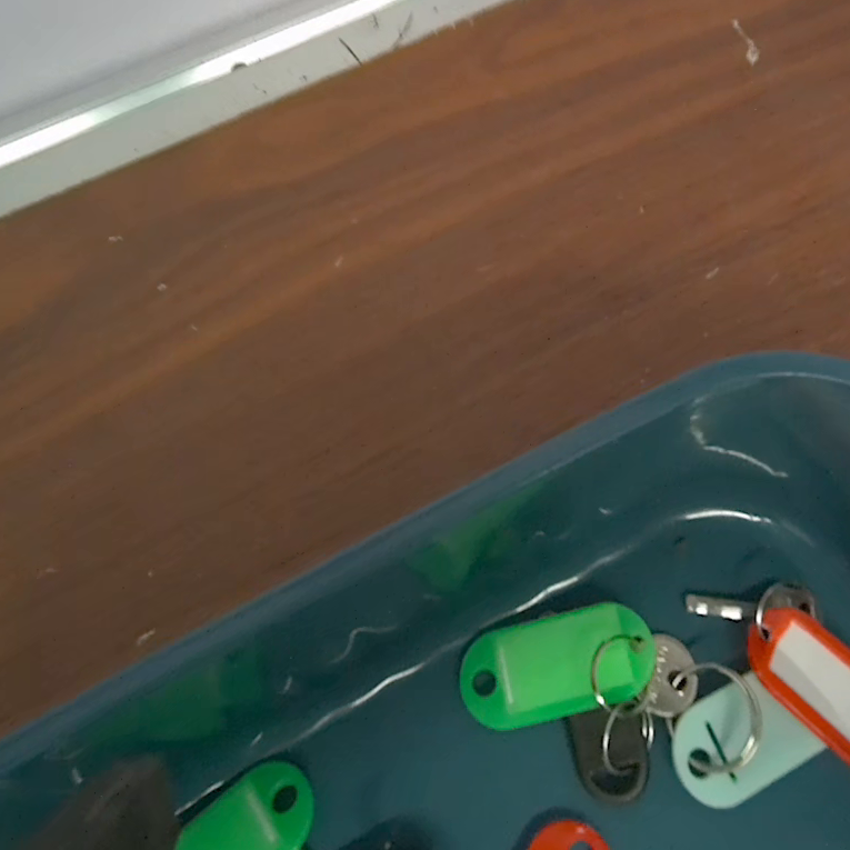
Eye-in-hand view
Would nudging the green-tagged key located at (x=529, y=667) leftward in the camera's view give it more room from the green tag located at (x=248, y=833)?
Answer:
No
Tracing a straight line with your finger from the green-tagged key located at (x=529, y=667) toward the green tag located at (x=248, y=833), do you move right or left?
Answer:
Left
